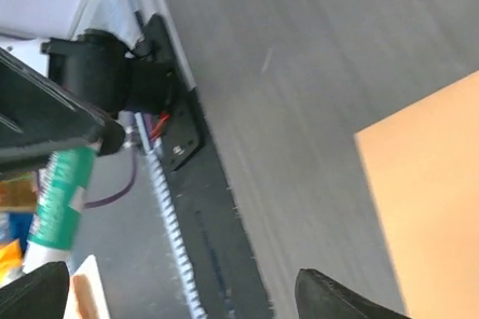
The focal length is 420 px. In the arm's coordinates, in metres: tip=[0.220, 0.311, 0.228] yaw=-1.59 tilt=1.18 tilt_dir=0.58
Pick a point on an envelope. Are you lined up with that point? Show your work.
Envelope: at (437, 165)
Going straight down, the gripper lands at: (443, 251)
Offset right in the picture ≈ -0.003 m
Offset up in the picture ≈ 0.056 m
Picture right, in the arm's axes = (cos(yaw), sin(yaw)) = (cos(-1.59), sin(-1.59)) = (-0.019, -1.000)
Picture up, in the arm's axes = (-sin(yaw), cos(yaw)) = (1.000, -0.019)
Move = offset right × picture right + offset up × picture up = -0.003 × (-0.019, -1.000) + 0.056 × (1.000, -0.019) = (0.056, 0.002) m
New position = tip + move = (0.220, 0.311) + (0.056, 0.002) = (0.276, 0.313) m
Distance to move = √(0.056² + 0.002²) = 0.056 m
Lined up (within 0.02 m)? 0.056 ≥ 0.02, so no
